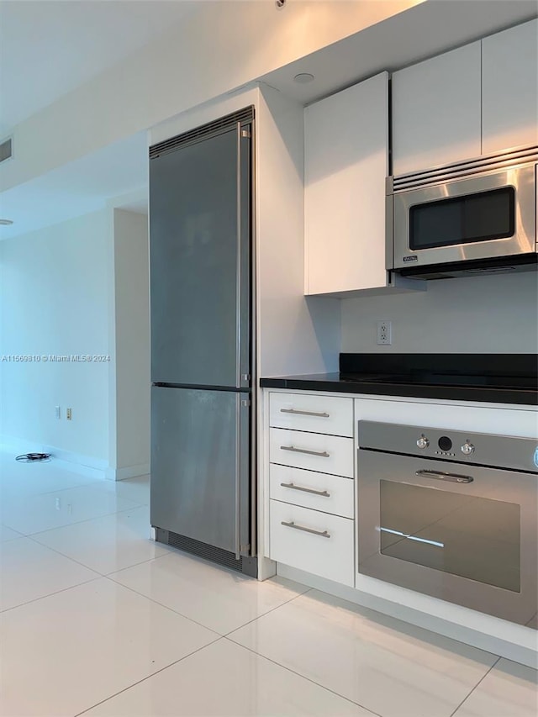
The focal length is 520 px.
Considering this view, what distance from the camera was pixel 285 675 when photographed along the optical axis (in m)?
1.64

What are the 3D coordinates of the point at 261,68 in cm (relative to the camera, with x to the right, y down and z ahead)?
(-3, -122, 221)

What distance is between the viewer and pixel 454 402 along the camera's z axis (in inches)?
67.7

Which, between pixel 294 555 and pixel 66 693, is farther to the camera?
pixel 294 555

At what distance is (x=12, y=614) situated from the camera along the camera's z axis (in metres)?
2.03

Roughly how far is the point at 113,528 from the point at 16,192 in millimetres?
2581

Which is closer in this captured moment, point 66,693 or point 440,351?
point 66,693

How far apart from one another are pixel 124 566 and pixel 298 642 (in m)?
1.03

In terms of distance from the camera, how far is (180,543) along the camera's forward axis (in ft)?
8.79

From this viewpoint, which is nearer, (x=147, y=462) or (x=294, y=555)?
(x=294, y=555)

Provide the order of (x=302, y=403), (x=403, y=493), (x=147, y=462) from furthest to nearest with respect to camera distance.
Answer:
(x=147, y=462) → (x=302, y=403) → (x=403, y=493)

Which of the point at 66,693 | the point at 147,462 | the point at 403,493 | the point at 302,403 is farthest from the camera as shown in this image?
the point at 147,462

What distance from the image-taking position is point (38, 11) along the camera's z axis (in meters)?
2.44

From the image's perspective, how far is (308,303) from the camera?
2553mm

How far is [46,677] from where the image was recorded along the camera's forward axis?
5.39ft

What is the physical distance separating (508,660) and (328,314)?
1.62 m

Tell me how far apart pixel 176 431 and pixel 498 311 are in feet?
5.24

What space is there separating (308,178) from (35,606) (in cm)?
220

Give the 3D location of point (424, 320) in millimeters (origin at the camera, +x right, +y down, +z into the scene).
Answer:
(720, -176, 2428)

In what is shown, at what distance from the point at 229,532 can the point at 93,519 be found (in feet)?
4.09

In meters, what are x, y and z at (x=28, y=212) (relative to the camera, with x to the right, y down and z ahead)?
(-2.08, -1.27, 4.52)

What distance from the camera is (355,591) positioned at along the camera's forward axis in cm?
210

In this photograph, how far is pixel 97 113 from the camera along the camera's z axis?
304 centimetres
